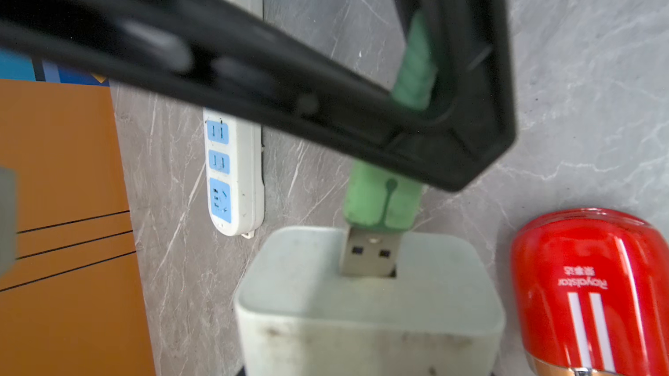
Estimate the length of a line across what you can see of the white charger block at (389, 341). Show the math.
True size ≈ 4.9 cm
Opposite edges: (241, 341), (499, 341)
Apparent size = 499 - 241 = 258 px
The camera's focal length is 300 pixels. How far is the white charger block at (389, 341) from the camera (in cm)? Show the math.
Distance from the camera = focal length · true size / apparent size = 300 · 4.9 / 258 = 5.7 cm
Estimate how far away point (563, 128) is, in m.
0.13
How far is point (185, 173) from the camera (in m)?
0.36
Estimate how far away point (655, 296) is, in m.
0.10
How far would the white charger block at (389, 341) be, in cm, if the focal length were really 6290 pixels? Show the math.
Distance from the camera = focal length · true size / apparent size = 6290 · 4.9 / 258 = 119.5 cm
